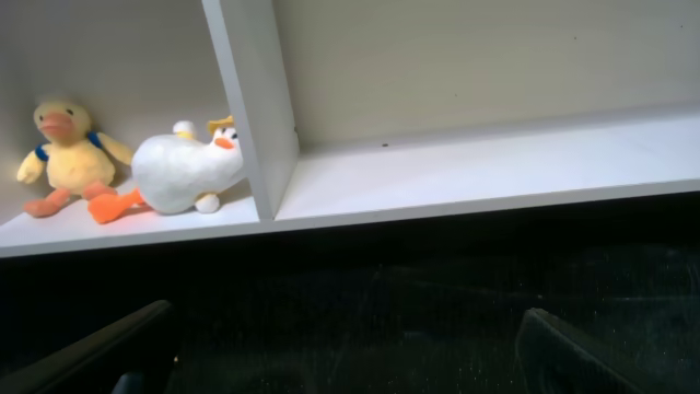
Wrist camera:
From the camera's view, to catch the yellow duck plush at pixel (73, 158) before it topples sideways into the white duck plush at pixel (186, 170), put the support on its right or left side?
right
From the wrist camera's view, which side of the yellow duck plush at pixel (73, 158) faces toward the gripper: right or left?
right
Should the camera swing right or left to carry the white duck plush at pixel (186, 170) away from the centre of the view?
right
